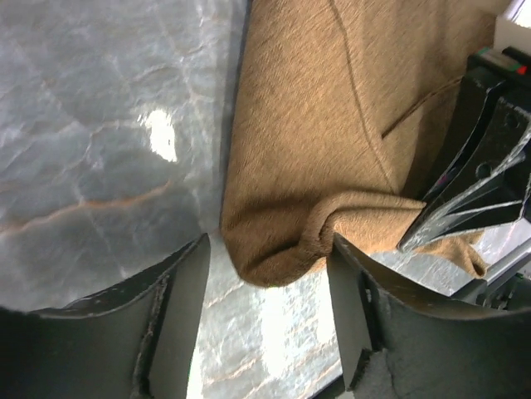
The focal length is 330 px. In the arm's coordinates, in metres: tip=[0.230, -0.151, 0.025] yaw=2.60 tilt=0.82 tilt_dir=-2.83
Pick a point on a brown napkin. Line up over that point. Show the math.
Brown napkin: at (349, 83)
Where the gripper would land: (255, 235)
Error right in the image ~ 0.063 m
Error up in the image ~ 0.070 m
Image right, in the arm's axes = (cos(yaw), sin(yaw)) = (cos(2.60), sin(2.60)) = (-0.857, 0.516)
Image up, in the arm's axes = (-sin(yaw), cos(yaw)) = (-0.516, -0.857)
Move = error right * image right + error up * image up = 0.063 * (-0.857, 0.516) + 0.070 * (-0.516, -0.857) = (-0.090, -0.027) m
Target = tip + move = (0.230, -0.151) + (-0.090, -0.027) = (0.140, -0.178) m
Distance to move = sqrt((-0.090)**2 + (-0.027)**2) = 0.094 m
Lined up to begin with (within 0.02 m)? 0.094 >= 0.02, so no
